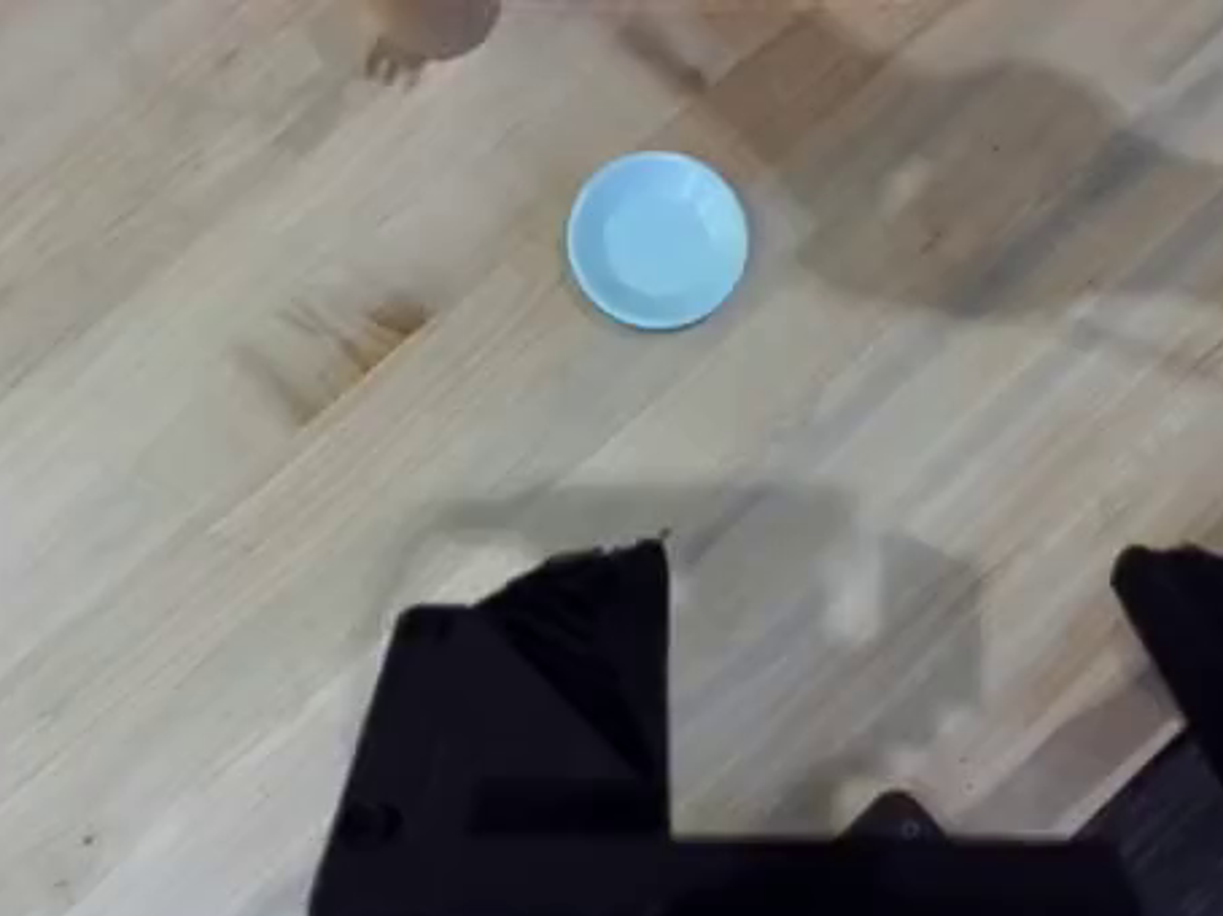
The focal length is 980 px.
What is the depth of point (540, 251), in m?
0.435
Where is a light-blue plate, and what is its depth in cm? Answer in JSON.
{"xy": [658, 241], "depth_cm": 43.5}
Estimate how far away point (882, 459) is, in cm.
44.0
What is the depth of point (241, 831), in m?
0.410
